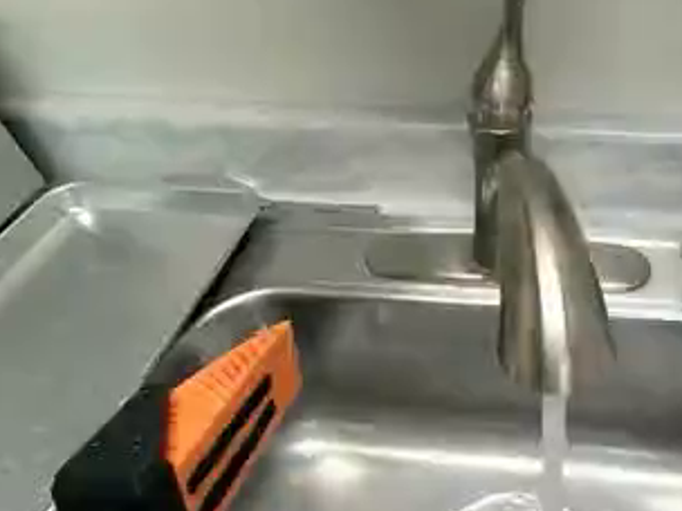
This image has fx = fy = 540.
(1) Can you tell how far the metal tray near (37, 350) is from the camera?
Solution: Depth: 54.4 cm.
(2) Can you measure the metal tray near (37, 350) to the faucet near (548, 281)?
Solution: Roughly 46.8 cm in a straight line.
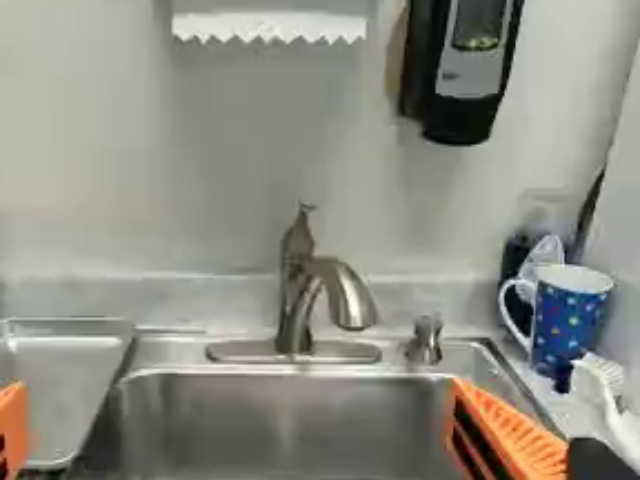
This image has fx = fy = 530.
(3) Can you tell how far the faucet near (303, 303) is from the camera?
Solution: Depth: 72.7 cm.
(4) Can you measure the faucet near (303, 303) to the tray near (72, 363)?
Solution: Roughly 35.6 cm in a straight line.
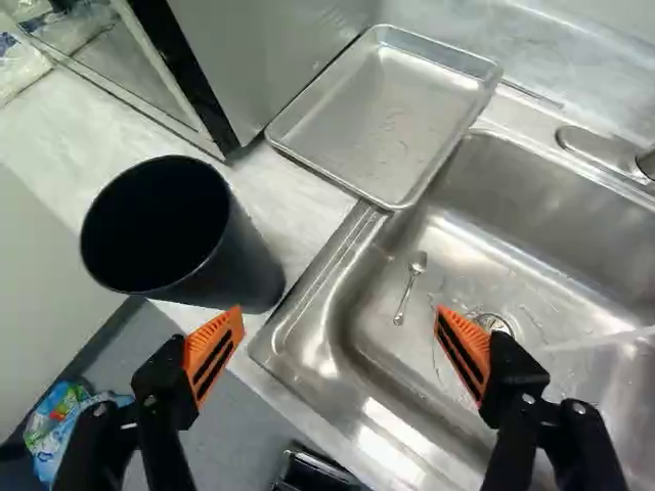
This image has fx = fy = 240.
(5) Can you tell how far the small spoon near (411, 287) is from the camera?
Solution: Depth: 50.6 cm.
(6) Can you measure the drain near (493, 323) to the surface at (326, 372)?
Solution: Roughly 38.8 cm in a straight line.
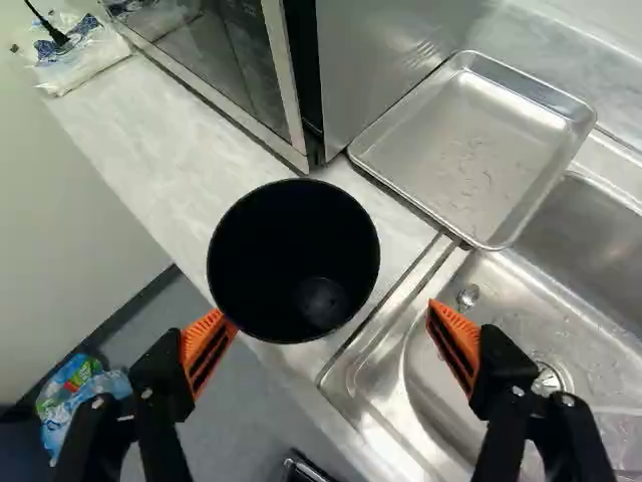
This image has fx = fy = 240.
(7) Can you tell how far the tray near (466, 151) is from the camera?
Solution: Depth: 35.5 cm.
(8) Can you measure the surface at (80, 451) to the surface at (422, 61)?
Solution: Roughly 48.1 cm in a straight line.
